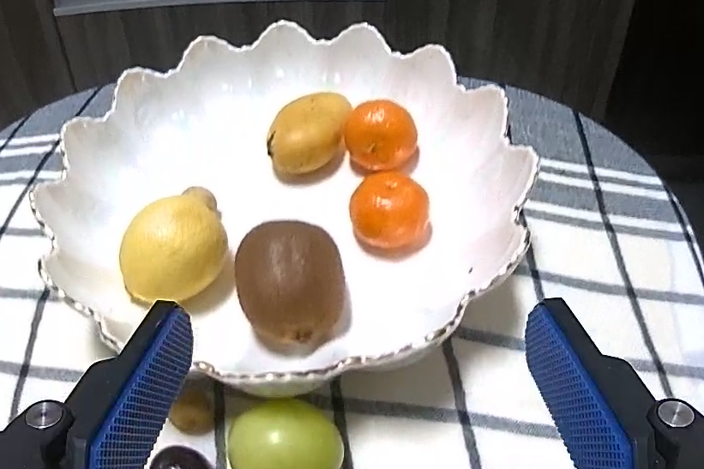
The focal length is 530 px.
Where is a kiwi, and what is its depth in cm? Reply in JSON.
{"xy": [290, 275], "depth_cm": 24.0}
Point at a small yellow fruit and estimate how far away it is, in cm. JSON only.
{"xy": [304, 132], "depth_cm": 34.0}
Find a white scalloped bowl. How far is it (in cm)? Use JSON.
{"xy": [195, 124], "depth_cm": 37.3}
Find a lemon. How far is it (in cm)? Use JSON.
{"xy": [176, 237], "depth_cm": 25.2}
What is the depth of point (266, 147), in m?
0.378
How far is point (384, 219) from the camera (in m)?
0.289
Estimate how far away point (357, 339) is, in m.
0.255
